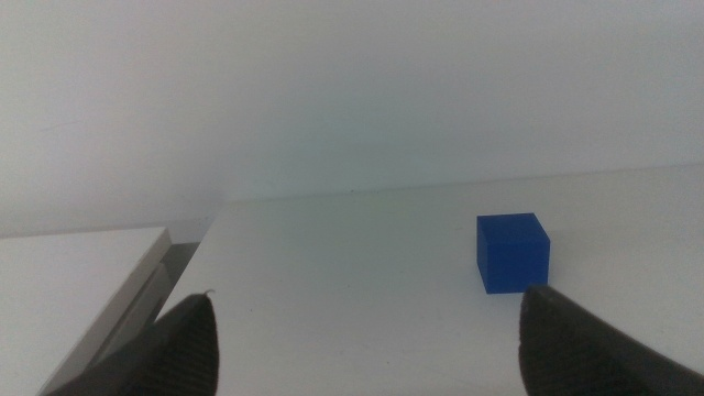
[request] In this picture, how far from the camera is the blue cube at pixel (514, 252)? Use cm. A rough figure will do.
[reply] ~40 cm
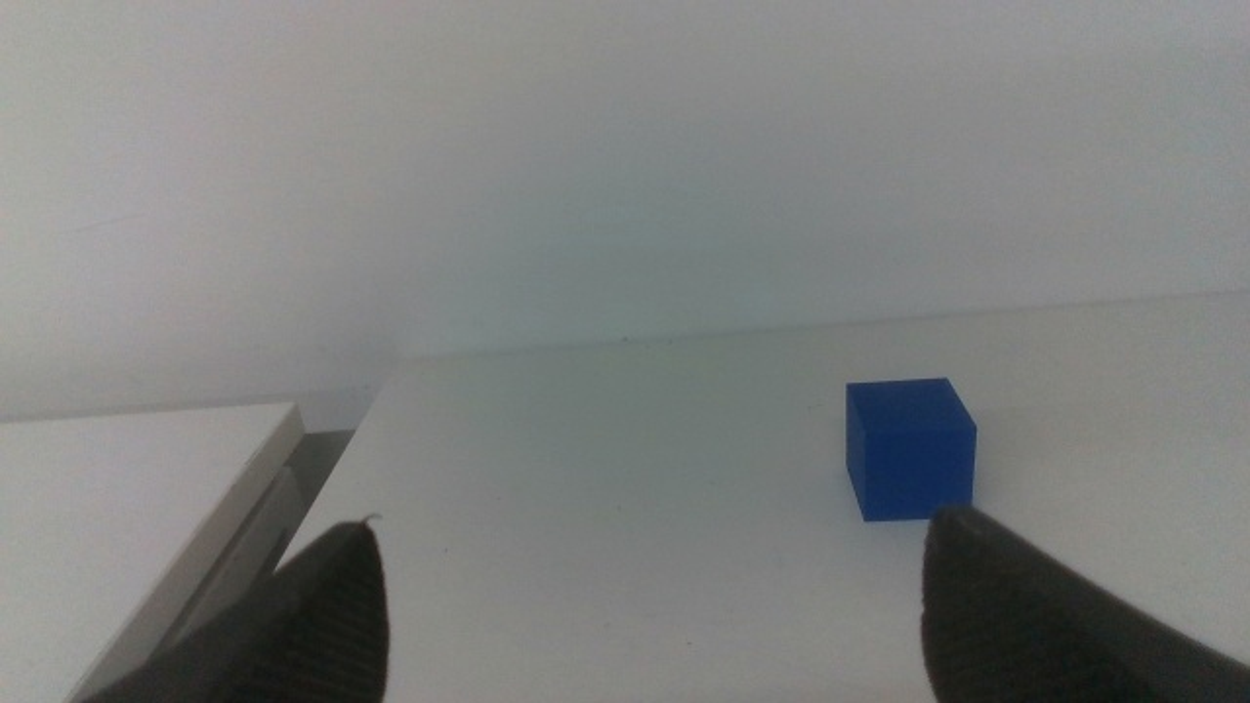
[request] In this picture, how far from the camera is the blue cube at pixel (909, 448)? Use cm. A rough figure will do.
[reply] ~40 cm
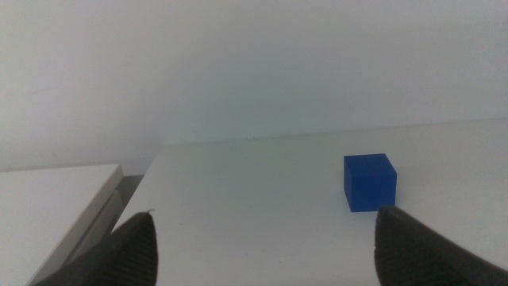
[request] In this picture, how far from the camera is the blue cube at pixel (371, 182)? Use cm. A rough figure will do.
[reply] ~40 cm
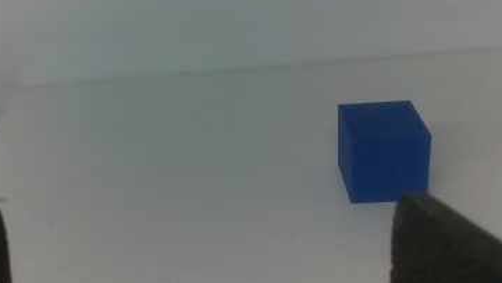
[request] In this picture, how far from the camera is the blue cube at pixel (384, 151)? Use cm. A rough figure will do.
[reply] ~40 cm
